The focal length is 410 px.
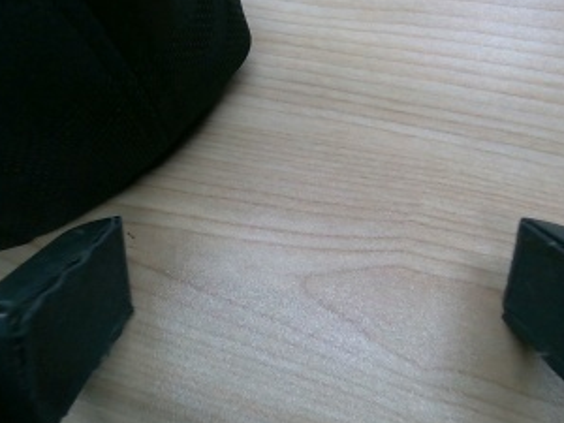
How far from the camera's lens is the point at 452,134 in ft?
0.42

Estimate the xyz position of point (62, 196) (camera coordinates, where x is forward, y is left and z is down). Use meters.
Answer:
(0.109, 0.059, -0.004)

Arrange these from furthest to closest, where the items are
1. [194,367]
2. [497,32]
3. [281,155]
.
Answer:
[497,32]
[281,155]
[194,367]

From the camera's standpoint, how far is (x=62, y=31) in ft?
0.25

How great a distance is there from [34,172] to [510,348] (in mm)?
125

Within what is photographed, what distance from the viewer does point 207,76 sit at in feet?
0.38

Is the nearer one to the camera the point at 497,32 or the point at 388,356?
the point at 388,356

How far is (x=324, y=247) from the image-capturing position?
113 mm

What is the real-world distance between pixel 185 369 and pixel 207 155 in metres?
0.06

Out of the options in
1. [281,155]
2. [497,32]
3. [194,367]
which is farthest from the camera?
[497,32]

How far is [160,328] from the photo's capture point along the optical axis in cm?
10.5

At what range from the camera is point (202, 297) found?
10.8cm

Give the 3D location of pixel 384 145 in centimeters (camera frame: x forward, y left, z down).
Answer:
(12.7, -3.2, -2.0)

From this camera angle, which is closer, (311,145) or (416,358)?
(416,358)

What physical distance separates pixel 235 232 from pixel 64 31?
6.2cm

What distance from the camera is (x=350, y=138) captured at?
5.05 inches

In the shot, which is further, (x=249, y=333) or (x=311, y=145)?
(x=311, y=145)

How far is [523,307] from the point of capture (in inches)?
3.24

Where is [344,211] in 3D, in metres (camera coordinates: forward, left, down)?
(0.118, -0.018, 0.000)

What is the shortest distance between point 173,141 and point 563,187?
0.12 m

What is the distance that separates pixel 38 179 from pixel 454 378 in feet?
0.37

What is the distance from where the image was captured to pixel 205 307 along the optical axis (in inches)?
4.22

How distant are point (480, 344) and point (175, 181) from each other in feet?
0.31
